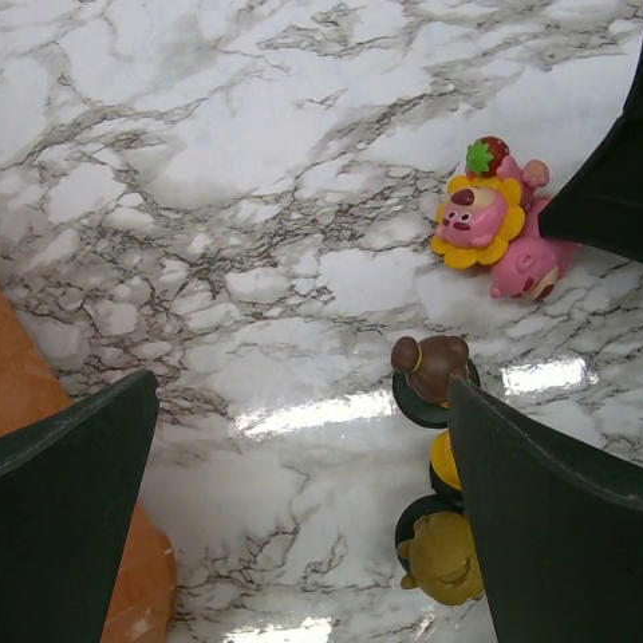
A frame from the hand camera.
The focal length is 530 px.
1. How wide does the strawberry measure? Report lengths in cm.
1.9 centimetres
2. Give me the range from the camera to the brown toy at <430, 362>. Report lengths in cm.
23.9 centimetres
